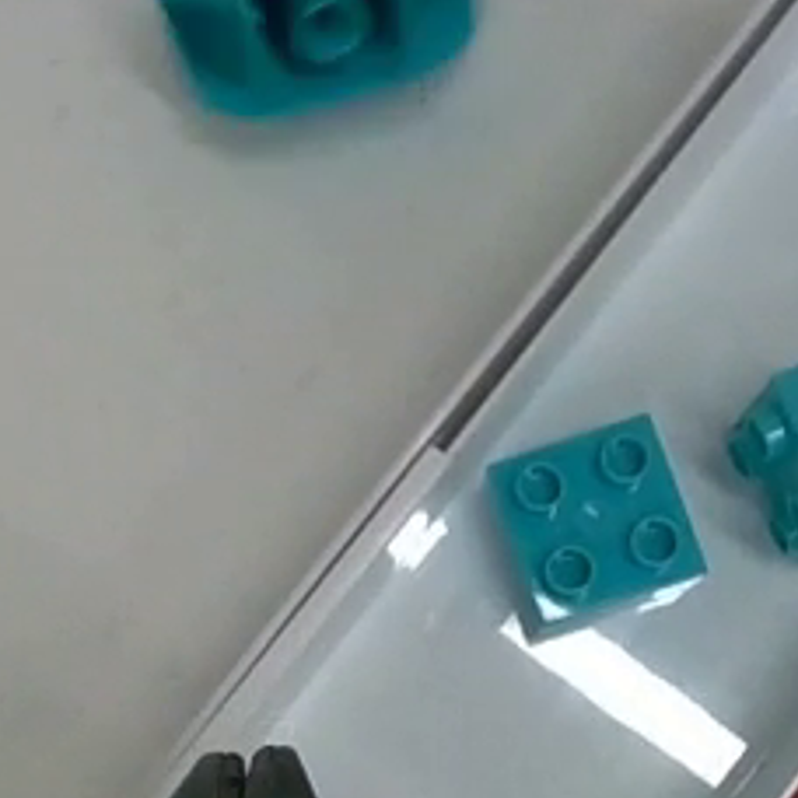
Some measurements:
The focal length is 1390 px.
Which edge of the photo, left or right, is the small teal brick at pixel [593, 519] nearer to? right
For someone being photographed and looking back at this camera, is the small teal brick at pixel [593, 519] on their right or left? left
